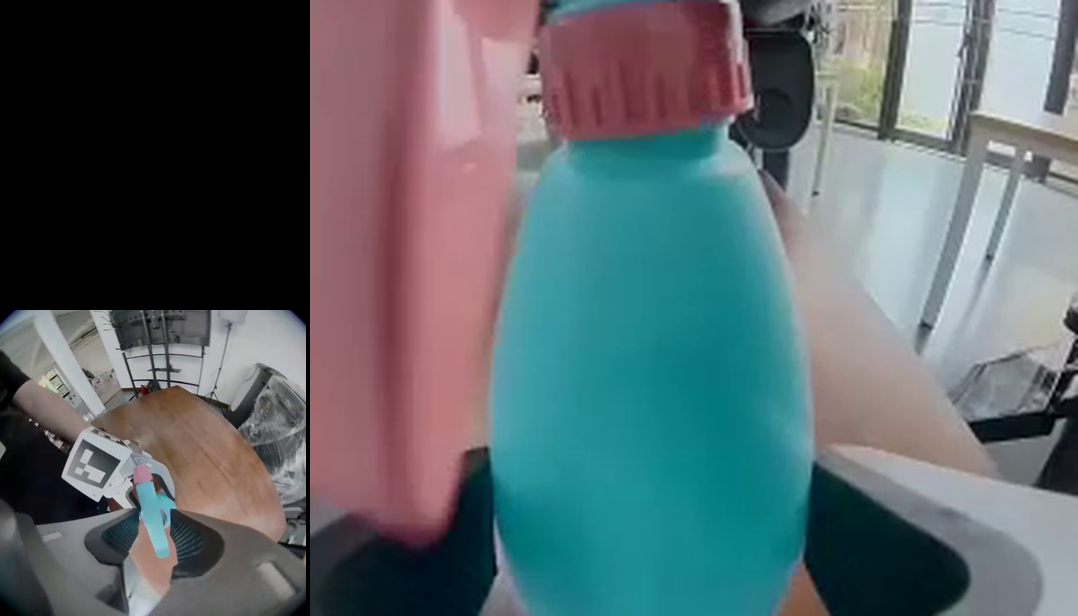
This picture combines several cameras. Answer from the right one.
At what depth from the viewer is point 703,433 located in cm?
8.2

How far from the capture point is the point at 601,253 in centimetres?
7.5

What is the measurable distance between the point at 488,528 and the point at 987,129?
4.580ft

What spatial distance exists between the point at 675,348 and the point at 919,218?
8.528 ft

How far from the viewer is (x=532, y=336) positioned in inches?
3.23

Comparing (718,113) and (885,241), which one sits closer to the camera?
(718,113)

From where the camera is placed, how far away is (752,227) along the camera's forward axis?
0.082 meters

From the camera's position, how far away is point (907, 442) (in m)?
0.178

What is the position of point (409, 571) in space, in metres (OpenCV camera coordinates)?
(-0.050, 0.051, 0.065)

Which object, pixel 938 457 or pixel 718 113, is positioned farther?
pixel 938 457

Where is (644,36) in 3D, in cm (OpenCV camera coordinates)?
(-0.8, -4.8, 6.6)

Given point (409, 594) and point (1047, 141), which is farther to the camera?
point (1047, 141)

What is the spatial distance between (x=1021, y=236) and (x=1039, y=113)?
1748mm

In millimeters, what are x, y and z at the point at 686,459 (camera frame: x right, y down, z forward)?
(-1, 29, 82)

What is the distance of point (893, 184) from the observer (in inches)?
109.12

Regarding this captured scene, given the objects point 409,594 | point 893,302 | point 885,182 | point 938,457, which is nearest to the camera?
point 409,594

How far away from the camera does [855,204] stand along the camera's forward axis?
7.930 ft

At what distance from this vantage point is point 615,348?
77 millimetres

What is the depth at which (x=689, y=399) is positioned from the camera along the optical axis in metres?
0.080

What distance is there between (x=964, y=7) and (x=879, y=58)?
96.8cm

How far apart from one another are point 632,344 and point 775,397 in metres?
0.032

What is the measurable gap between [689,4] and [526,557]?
12.6cm

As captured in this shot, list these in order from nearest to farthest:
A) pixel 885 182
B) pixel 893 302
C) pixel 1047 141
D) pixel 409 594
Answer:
1. pixel 409 594
2. pixel 1047 141
3. pixel 893 302
4. pixel 885 182
